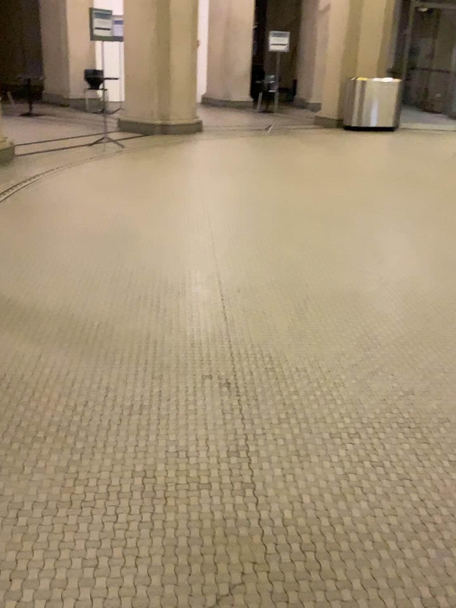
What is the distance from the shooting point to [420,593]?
1.87 metres

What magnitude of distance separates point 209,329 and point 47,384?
98 centimetres

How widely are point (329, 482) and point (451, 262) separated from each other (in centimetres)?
300

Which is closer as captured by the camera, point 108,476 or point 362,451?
point 108,476

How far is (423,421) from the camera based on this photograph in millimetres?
2760

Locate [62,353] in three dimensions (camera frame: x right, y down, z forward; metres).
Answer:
(-0.81, 0.25, 3.21)

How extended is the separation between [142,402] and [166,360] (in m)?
0.42

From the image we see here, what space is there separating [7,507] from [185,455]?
0.65 m

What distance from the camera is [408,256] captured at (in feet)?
16.2

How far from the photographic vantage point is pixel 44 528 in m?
2.06

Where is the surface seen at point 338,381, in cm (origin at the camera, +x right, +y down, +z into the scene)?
(52, 37, 307)

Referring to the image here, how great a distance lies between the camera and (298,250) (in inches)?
196

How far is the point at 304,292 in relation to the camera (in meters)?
4.16

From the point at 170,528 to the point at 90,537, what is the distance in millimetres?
249

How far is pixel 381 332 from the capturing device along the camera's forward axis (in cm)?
364

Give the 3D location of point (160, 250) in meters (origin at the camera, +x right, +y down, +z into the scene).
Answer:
(-0.49, -0.40, 4.80)

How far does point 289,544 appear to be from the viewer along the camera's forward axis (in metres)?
2.04

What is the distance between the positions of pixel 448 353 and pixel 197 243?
7.30 feet

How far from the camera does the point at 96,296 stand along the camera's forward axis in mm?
3944
